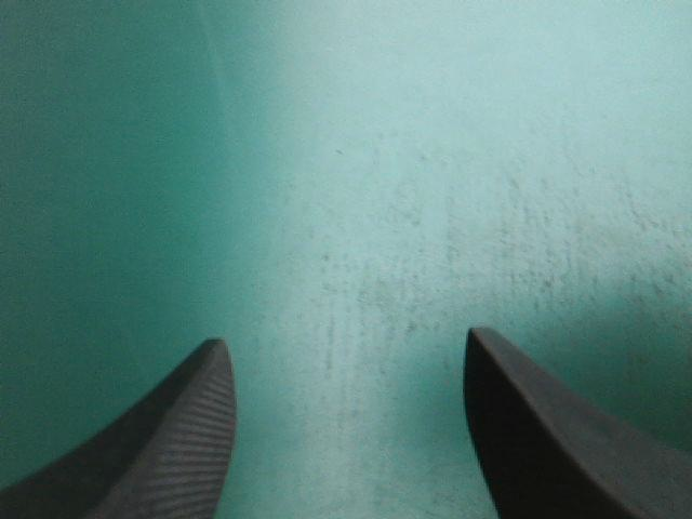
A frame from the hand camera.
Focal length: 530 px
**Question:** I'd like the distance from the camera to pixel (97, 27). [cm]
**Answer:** 40.5

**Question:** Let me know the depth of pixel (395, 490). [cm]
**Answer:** 33.9

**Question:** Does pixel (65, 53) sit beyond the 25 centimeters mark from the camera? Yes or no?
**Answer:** Yes.

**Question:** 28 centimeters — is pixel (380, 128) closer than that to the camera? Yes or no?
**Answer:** No.

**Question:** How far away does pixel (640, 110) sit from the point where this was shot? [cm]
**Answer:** 46.0

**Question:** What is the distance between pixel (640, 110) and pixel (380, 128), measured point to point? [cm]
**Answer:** 23.0

